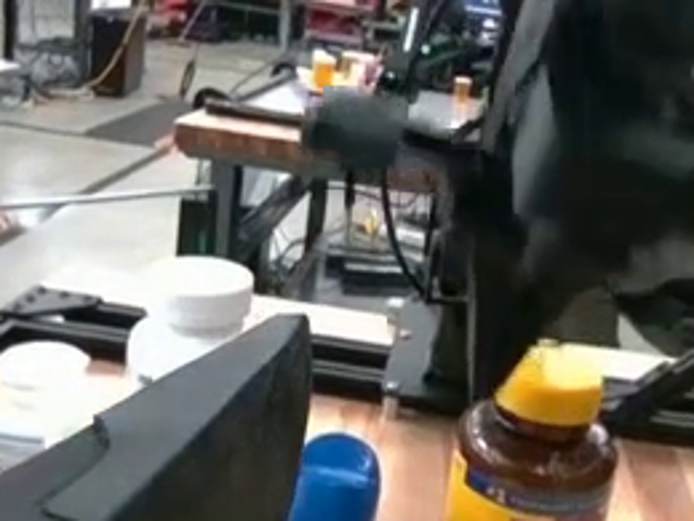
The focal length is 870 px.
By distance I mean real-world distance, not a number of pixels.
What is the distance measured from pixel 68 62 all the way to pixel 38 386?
214.88 inches

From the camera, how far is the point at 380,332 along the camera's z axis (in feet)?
2.719

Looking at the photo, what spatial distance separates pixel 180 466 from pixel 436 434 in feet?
2.031

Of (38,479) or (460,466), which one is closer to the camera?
(38,479)

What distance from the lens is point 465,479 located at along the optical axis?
0.393 m

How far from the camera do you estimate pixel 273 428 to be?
9.2cm

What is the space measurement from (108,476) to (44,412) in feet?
1.361

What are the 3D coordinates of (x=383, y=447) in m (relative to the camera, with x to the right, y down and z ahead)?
(0.029, 0.137, 0.651)

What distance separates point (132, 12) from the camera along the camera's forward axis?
5.377 meters

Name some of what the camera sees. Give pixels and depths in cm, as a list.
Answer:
- blue-capped bottle [329,508]: 37.3 cm

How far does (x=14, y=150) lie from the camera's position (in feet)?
14.155

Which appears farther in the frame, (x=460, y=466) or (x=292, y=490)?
(x=460, y=466)

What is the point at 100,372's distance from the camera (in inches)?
28.24

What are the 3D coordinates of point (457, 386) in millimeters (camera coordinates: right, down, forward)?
(91, 101, 702)

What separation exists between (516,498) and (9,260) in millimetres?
2940

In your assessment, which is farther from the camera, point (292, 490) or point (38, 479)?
point (292, 490)

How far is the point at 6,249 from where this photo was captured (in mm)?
3143

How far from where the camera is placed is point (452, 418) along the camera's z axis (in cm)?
69.7
